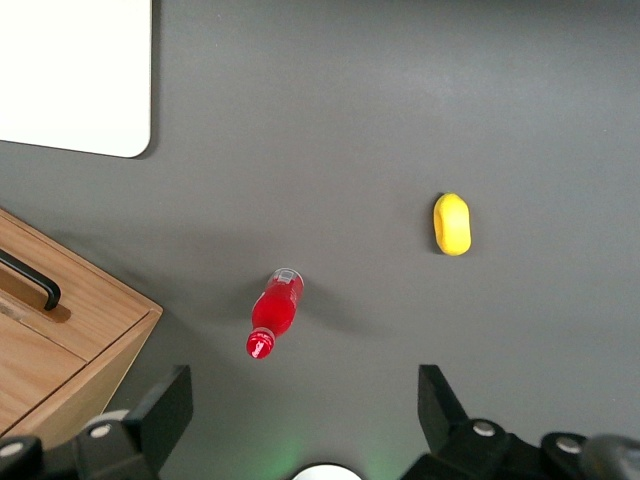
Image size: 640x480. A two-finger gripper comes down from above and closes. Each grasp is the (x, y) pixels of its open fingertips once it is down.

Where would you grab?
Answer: [[242, 326], [284, 341]]

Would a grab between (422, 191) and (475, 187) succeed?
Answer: No

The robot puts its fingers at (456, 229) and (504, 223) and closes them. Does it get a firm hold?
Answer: No

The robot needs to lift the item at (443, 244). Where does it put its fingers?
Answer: [[431, 246], [468, 199]]

